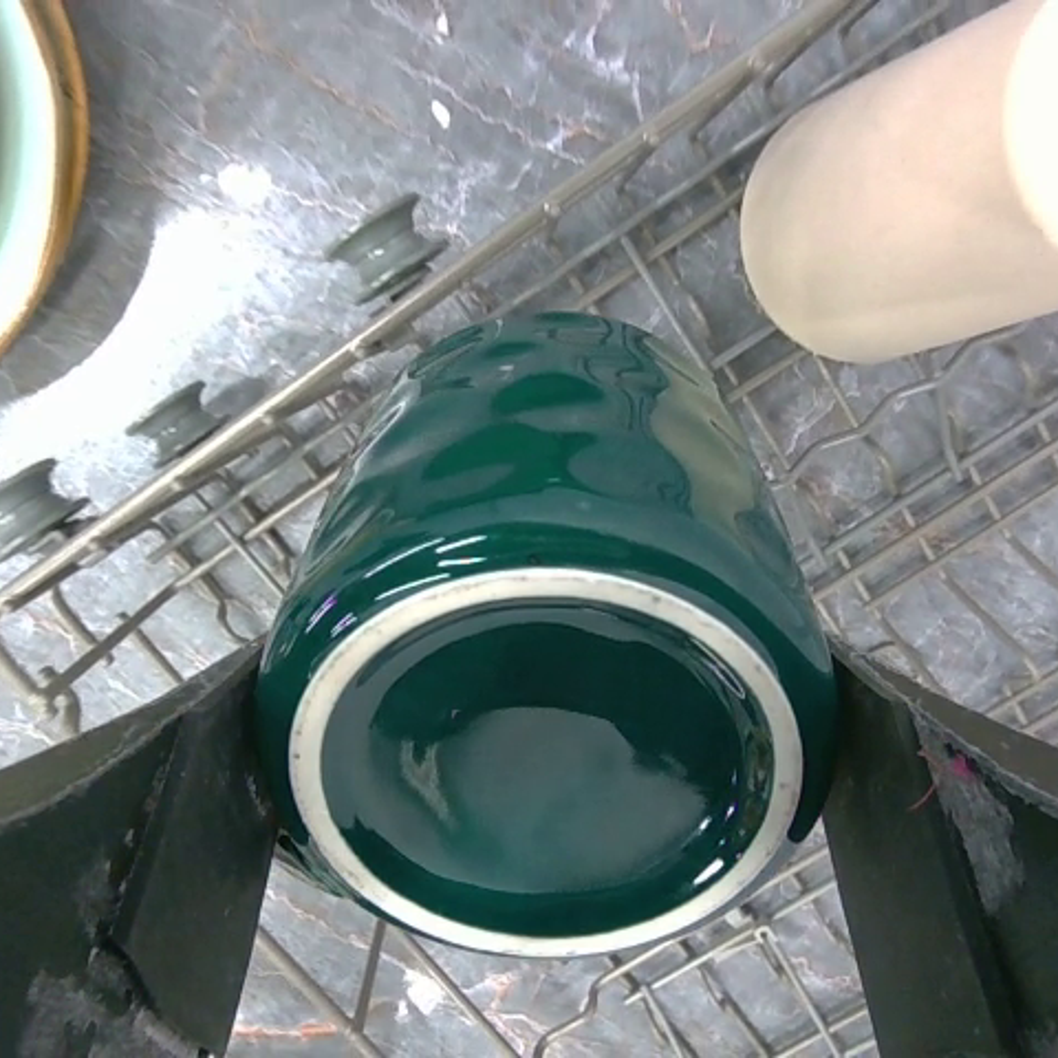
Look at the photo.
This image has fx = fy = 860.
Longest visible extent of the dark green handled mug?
My estimate is 11.0 cm.

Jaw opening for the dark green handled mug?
7.4 cm

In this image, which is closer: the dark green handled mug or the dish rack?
The dark green handled mug is closest.

